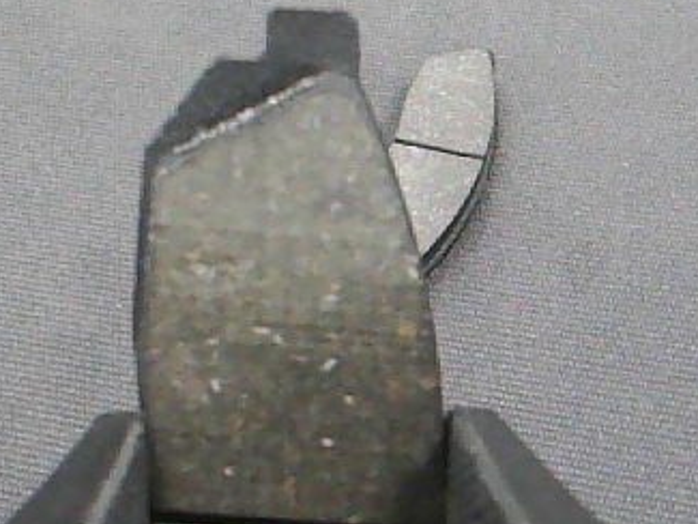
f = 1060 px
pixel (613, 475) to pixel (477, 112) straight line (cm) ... 13.2
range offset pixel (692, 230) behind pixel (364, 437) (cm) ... 24.4
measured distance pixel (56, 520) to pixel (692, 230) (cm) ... 30.7
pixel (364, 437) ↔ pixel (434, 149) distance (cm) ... 25.9
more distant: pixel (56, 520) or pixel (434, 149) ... pixel (434, 149)
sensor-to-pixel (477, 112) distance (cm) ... 37.6
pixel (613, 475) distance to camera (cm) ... 32.2
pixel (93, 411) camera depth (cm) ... 34.0
